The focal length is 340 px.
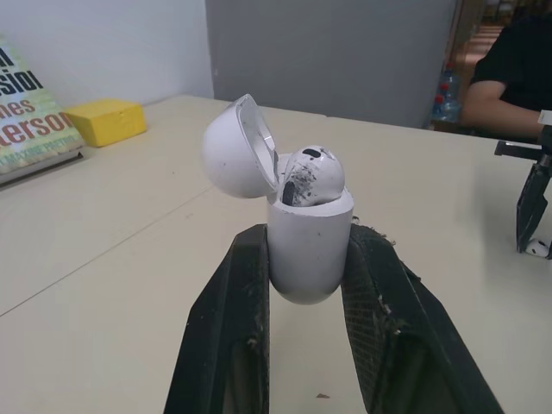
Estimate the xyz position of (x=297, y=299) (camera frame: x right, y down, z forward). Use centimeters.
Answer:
(0.5, 2.3, 8.4)

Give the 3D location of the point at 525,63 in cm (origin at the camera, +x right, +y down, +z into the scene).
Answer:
(61.7, -35.9, 83.5)

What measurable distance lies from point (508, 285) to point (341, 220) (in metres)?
0.242

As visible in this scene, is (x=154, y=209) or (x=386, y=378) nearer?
(x=386, y=378)

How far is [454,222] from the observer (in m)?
0.318

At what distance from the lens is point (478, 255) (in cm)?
27.8

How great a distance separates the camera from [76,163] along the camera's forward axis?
490mm

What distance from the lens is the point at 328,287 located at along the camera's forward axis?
8.2 centimetres

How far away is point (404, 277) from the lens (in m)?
0.068

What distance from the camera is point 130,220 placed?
13.72 inches

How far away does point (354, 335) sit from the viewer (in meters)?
0.077

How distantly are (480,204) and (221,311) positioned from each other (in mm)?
353

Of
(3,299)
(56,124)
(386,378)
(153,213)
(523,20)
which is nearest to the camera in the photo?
(386,378)

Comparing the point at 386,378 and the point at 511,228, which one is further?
the point at 511,228

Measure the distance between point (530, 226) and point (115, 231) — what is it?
1.197ft

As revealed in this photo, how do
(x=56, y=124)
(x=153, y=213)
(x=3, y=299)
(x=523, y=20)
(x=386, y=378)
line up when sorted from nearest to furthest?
(x=386, y=378) < (x=3, y=299) < (x=153, y=213) < (x=56, y=124) < (x=523, y=20)

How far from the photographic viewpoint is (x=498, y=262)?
0.886 feet

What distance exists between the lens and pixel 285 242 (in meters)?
0.076

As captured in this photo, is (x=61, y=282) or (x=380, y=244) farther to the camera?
(x=61, y=282)

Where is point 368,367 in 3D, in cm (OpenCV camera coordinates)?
(1.8, 3.3, 6.8)

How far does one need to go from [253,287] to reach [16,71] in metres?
0.582
